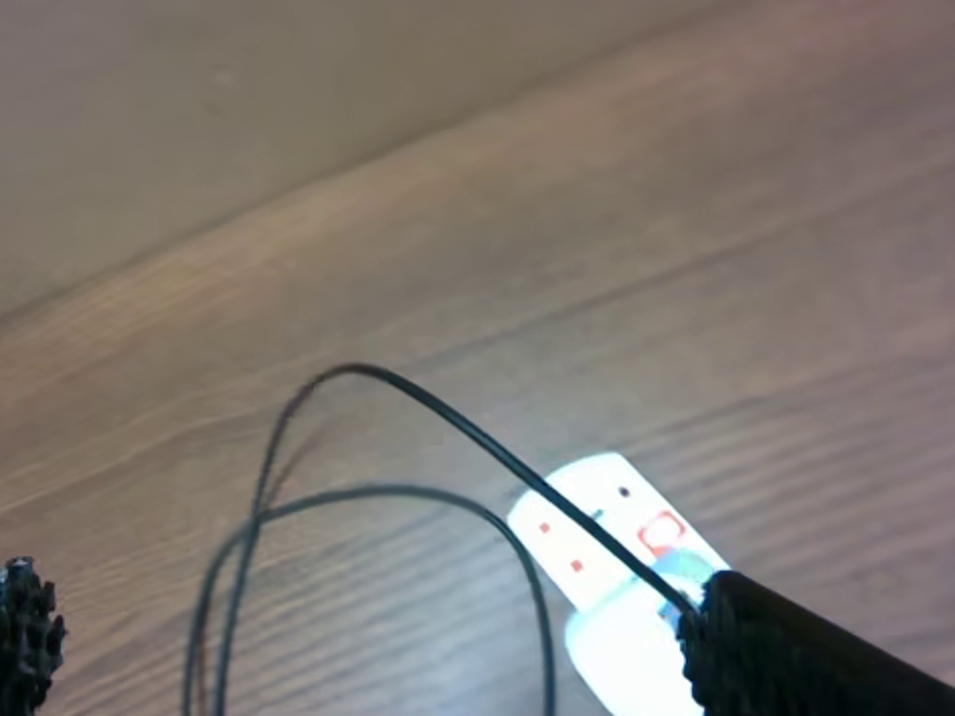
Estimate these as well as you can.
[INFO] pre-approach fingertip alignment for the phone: 0.093 m right; 0.132 m down
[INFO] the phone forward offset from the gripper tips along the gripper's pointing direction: 0.119 m
